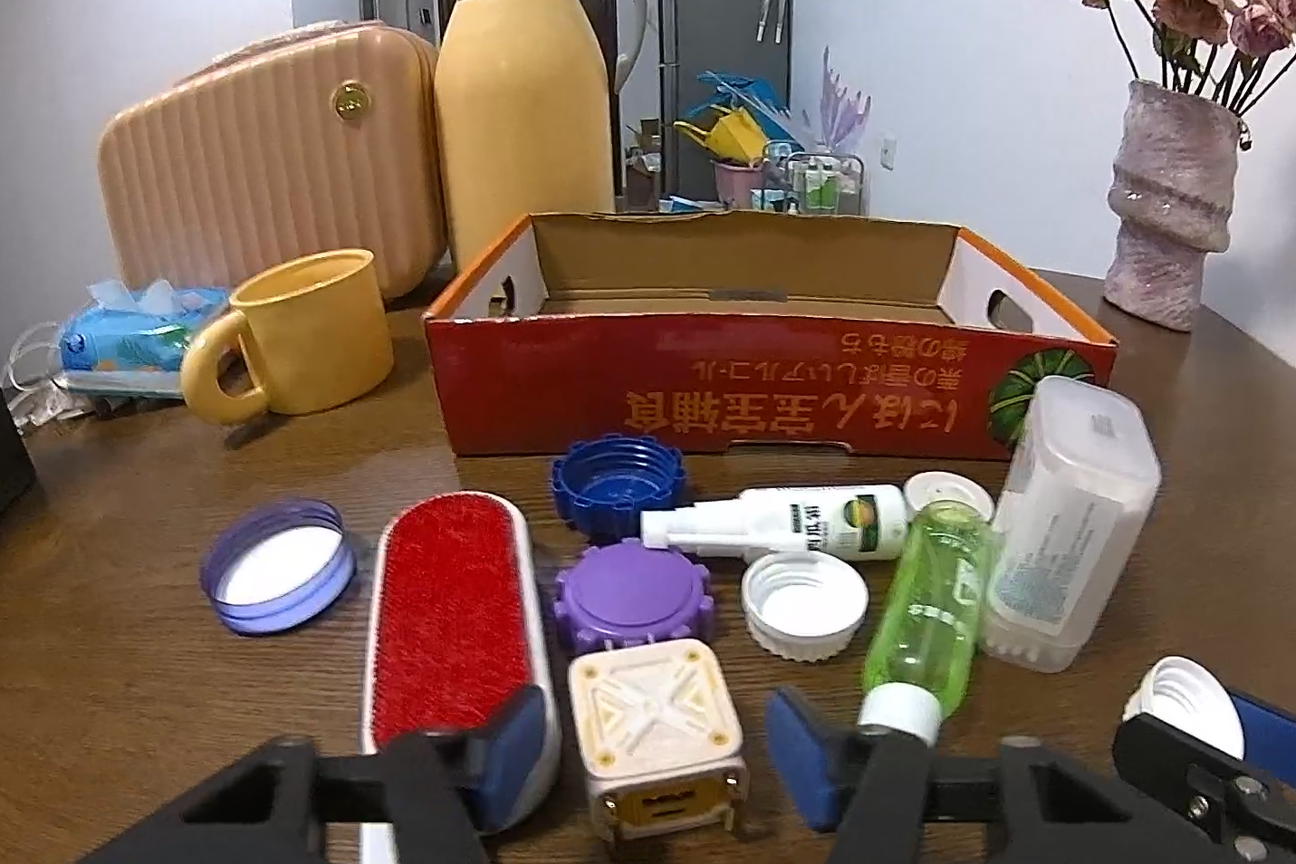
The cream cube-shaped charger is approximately 3.9 cm in width.
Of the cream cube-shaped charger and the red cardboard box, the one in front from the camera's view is the cream cube-shaped charger.
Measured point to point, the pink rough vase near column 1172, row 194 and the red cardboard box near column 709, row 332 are 52.7 cm apart.
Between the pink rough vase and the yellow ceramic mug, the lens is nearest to the yellow ceramic mug.
